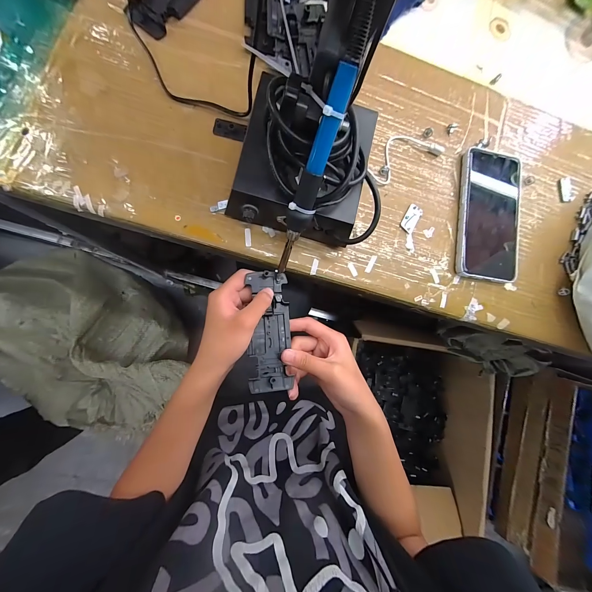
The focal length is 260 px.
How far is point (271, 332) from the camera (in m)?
0.273
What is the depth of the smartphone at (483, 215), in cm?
32.6
